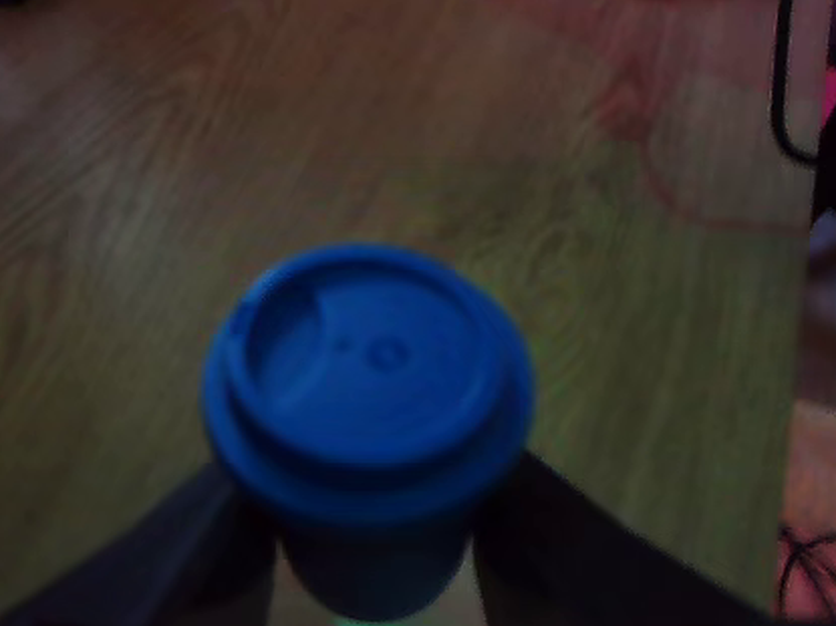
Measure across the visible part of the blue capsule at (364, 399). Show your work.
Real size ≈ 3.5 cm
Endpoints: (286, 543), (439, 264)
Size in pixels = √((439 − 286)² + (543 − 264)²) = 318 px
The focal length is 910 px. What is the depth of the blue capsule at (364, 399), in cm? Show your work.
Depth = focal length × real size / size in pixels = 910 × 3.5 / 318 = 10.0 cm
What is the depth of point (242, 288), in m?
0.349
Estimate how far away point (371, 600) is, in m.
0.117
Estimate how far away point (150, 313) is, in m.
0.340
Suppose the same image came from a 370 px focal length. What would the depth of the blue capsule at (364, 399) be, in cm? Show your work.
Depth = focal length × real size / size in pixels = 370 × 3.5 / 318 = 4.1 cm
